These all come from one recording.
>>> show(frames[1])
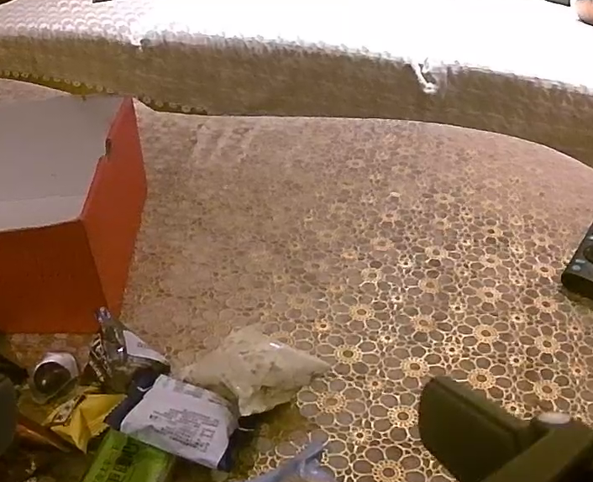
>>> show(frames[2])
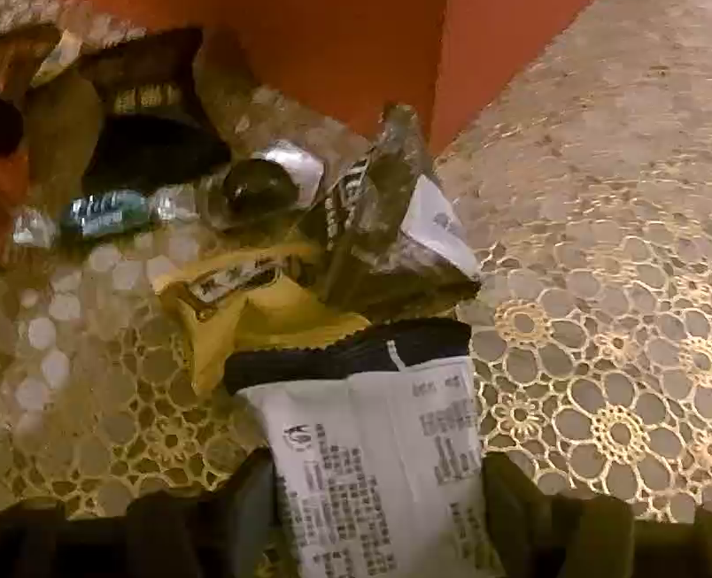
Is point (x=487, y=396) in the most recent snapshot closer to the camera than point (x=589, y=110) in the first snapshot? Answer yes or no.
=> Yes.
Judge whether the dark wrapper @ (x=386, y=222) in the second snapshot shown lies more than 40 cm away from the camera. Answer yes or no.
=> No.
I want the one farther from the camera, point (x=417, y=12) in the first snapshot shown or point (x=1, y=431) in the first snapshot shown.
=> Point (x=417, y=12) in the first snapshot shown.
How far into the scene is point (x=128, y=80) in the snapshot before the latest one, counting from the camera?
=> 137 cm.
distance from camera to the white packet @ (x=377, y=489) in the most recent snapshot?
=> 12 cm.
